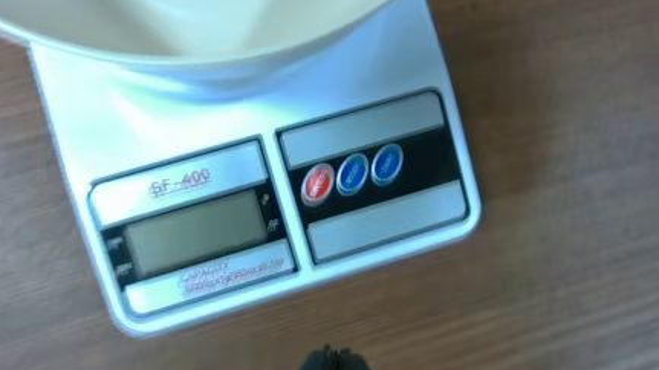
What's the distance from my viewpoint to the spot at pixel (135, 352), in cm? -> About 20.4 centimeters
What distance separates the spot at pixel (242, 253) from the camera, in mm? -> About 192 millimeters
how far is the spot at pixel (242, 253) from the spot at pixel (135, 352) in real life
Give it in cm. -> About 6.4 centimeters
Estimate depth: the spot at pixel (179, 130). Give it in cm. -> About 18.9 centimeters
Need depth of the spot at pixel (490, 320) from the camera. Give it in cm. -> About 21.6 centimeters
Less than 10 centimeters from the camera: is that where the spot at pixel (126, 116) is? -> No
